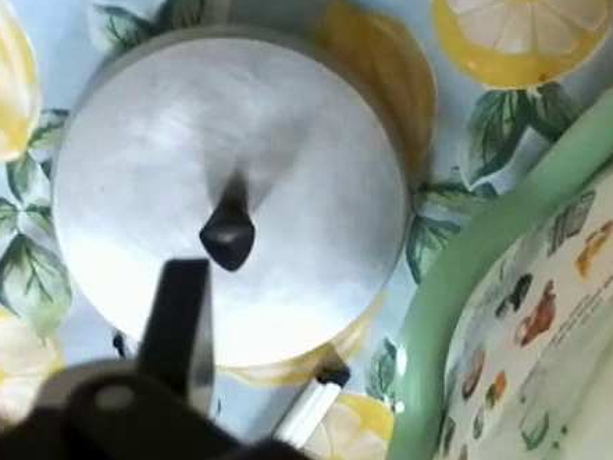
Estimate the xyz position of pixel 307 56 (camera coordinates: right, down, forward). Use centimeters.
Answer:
(0.0, -7.1, 41.2)

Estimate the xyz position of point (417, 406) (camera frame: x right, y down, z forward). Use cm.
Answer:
(4.4, 7.0, 41.1)

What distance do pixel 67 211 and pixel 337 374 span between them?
0.494ft

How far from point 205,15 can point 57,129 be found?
83 mm

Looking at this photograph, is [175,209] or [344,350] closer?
[175,209]

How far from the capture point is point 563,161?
1.212 ft

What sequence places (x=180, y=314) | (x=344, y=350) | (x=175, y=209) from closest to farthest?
(x=180, y=314) → (x=175, y=209) → (x=344, y=350)

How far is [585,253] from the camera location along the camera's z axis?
1.132ft

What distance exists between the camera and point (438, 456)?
414 mm

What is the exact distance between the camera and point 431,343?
15.70 inches

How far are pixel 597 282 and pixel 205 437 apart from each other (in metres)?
0.243

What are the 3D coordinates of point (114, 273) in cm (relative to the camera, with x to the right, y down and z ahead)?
(-8.4, 1.9, 44.6)

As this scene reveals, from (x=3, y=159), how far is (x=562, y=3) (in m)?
0.250

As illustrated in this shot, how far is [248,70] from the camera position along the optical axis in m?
0.410

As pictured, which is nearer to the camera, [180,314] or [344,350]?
[180,314]

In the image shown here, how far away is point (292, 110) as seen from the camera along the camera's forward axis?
1.371 ft

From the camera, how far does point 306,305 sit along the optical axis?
45.6 cm

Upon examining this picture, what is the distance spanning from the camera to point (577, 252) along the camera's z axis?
352mm

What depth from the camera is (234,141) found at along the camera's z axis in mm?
422

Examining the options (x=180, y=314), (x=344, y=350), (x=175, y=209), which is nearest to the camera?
(x=180, y=314)

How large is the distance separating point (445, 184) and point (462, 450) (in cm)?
12.5

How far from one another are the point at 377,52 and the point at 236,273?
11.3 cm
